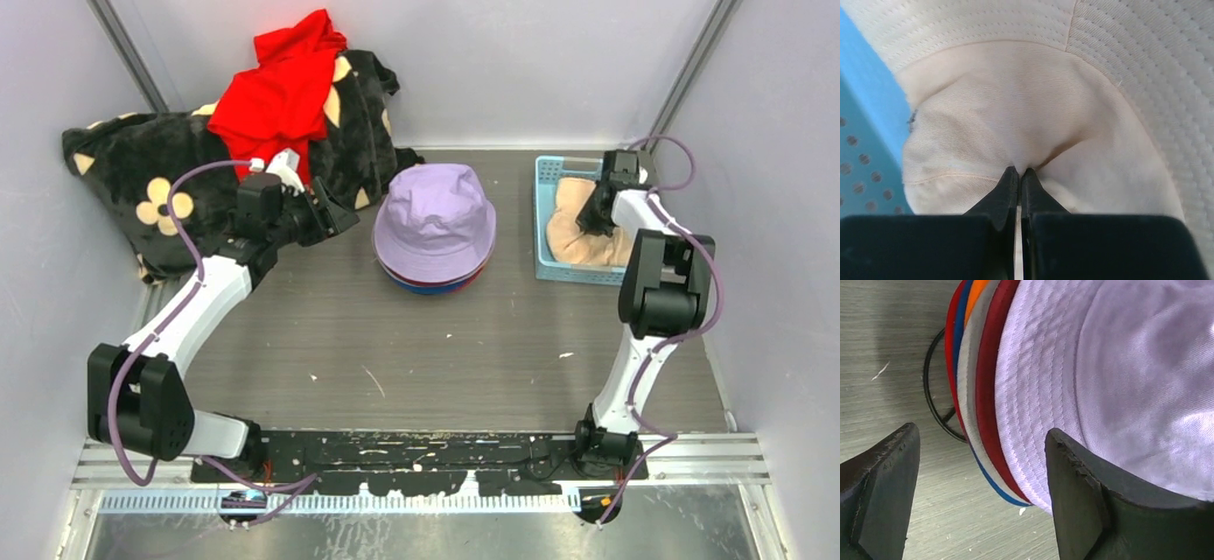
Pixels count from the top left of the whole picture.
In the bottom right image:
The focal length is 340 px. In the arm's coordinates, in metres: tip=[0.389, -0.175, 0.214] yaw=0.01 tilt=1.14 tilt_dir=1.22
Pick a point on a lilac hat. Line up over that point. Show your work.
Lilac hat: pixel (1158, 358)
Where the gripper would land: (848, 438)
Error right in the picture ~ 0.072 m
Error up in the picture ~ 0.035 m
Picture right, in the arm's axes = (cos(yaw), sin(yaw)) = (cos(0.01), sin(0.01)) = (1.000, 0.010)
Picture up, in the arm's axes = (-sin(yaw), cos(yaw)) = (-0.010, 1.000)
Move = error right * picture right + error up * picture up = 0.072 * (1.000, 0.010) + 0.035 * (-0.010, 1.000) = (0.072, 0.036) m
Target = tip + move = (0.389, -0.175) + (0.072, 0.036) = (0.461, -0.139) m
Length of the move = sqrt(0.072**2 + 0.036**2) = 0.080 m
Lined up to begin with (within 0.02 m)? 0.080 >= 0.02, so no
